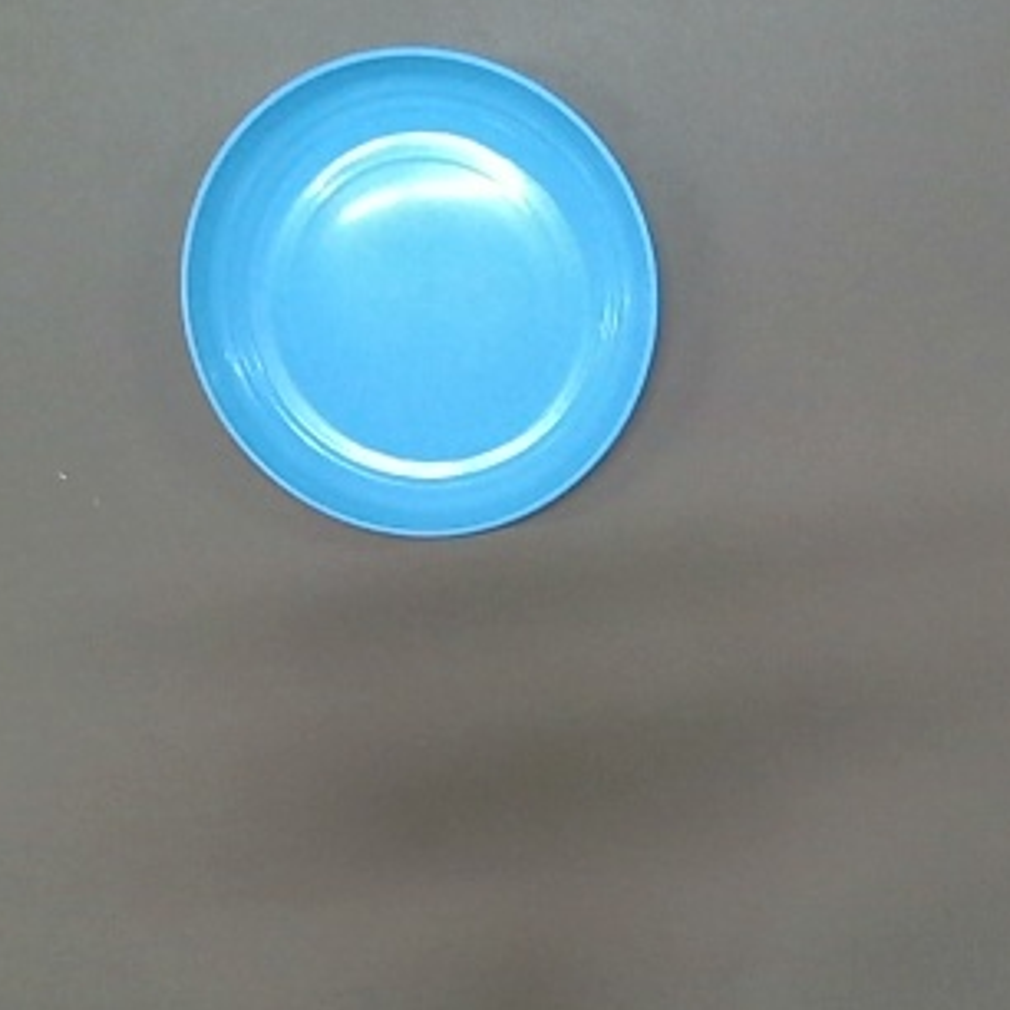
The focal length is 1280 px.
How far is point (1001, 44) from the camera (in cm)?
53.4
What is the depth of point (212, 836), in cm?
62.2
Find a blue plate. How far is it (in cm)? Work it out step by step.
Pixel: (424, 308)
Edge pixels: (420, 51), (420, 533)
Apparent size = 533 − 51 = 482 px
Physical size ≈ 19.7 cm
Distance from the camera = focal length × physical size ÷ apparent size = 1280 × 19.7 ÷ 482 = 52.3 cm
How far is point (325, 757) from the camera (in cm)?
61.2
